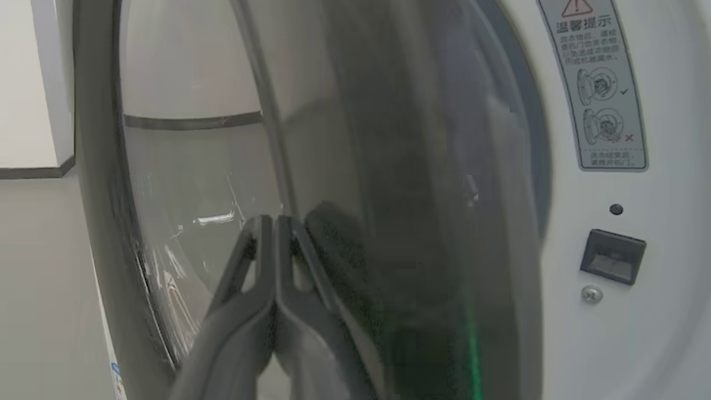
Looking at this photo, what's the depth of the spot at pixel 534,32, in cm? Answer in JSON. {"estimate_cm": 22.0}
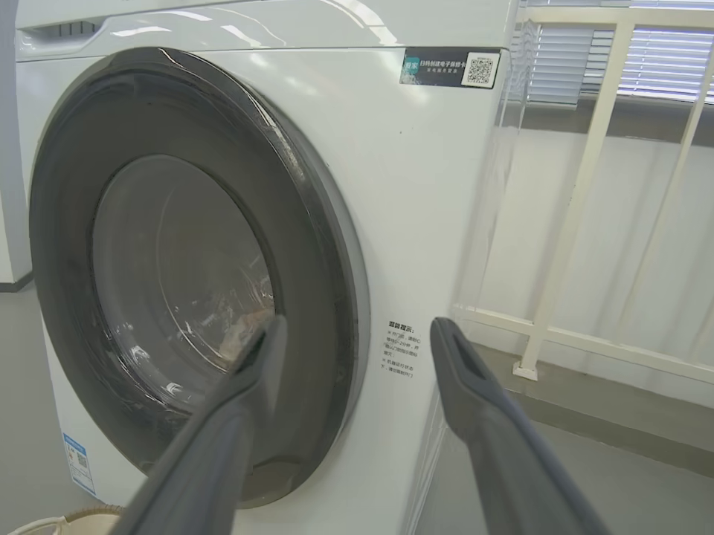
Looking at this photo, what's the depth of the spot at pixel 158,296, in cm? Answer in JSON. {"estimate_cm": 51.6}
